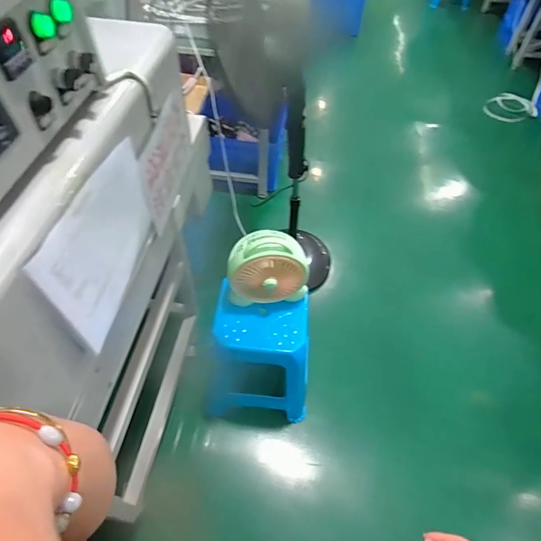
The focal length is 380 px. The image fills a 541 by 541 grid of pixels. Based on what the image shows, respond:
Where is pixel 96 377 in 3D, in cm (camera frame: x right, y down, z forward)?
(-31.2, 19.1, 68.9)

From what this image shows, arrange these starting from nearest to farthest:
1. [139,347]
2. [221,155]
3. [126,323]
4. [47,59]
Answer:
[47,59], [126,323], [139,347], [221,155]

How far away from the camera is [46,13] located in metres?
0.486

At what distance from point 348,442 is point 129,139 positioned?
1814 millimetres

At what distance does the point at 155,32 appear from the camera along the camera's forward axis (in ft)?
2.649

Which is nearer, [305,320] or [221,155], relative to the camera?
[305,320]

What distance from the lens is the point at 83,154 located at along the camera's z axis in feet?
1.884

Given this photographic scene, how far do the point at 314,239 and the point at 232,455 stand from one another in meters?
1.181

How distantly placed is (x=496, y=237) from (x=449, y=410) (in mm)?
1002

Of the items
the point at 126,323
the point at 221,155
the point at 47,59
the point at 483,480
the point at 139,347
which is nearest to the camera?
the point at 47,59

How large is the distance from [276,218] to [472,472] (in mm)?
1498

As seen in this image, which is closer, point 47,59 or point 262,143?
point 47,59

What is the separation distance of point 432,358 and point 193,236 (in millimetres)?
1378

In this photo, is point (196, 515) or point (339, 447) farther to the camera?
point (339, 447)

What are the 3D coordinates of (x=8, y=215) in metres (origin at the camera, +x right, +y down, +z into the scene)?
(-0.321, -0.067, 0.471)

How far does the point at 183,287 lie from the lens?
4.838 ft

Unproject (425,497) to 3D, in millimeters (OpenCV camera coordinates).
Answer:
(710, 1043, 1763)

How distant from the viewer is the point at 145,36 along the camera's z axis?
0.785 metres

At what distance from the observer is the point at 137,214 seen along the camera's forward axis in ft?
2.405

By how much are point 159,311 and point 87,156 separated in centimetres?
58.6

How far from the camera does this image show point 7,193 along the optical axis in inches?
18.19

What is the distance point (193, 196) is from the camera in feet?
3.890

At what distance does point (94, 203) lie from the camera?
22.81 inches
